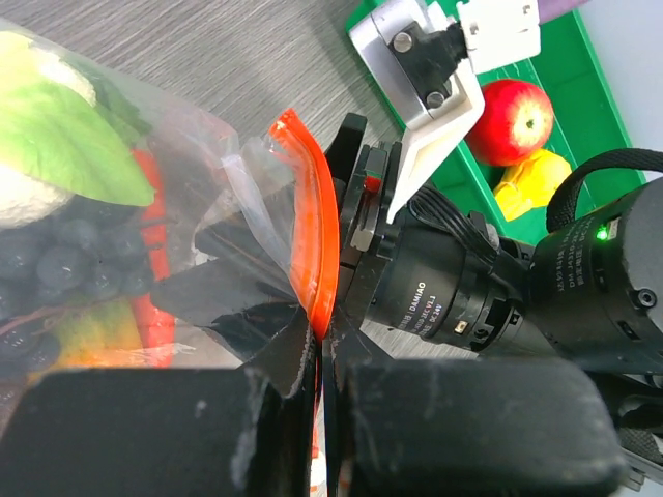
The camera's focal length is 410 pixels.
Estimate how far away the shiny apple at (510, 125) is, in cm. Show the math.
Real size ~ 7.5 cm
Edge pixels: (497, 165), (526, 82)
Size in pixels = sqrt((526 - 497)**2 + (165 - 82)**2) = 88 px
Distance from the camera = focal length * real size / size in pixels = 410 * 7.5 / 88 = 34.9 cm
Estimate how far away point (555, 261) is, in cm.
15.4
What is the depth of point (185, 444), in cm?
3.0
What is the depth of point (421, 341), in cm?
38.5
